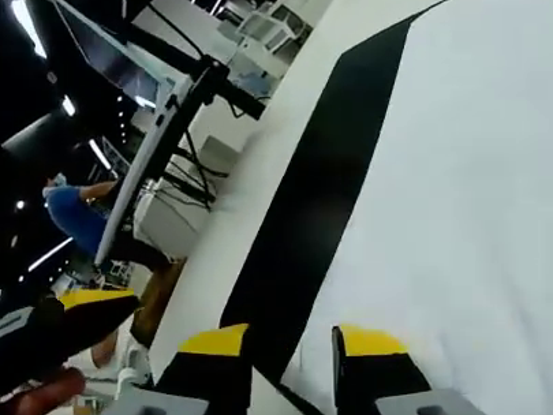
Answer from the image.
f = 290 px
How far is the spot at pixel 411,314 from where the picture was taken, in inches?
It's about 3.8 inches away.

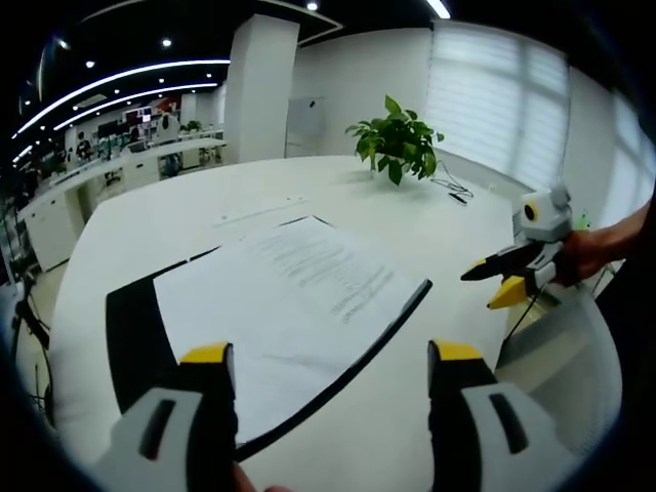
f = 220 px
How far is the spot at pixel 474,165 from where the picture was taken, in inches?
It's about 71.1 inches away.

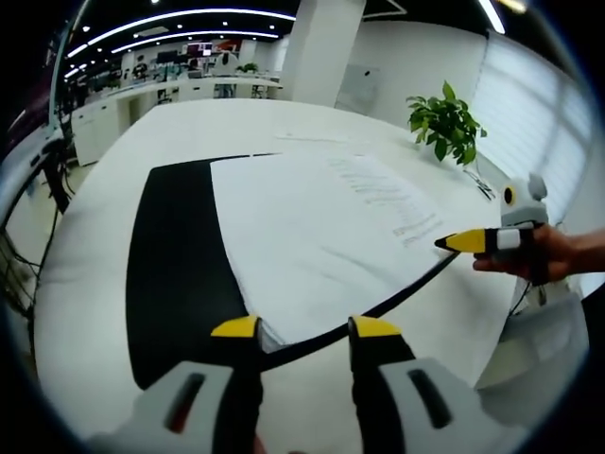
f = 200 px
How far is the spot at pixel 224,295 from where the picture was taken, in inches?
It's about 6.0 inches away.

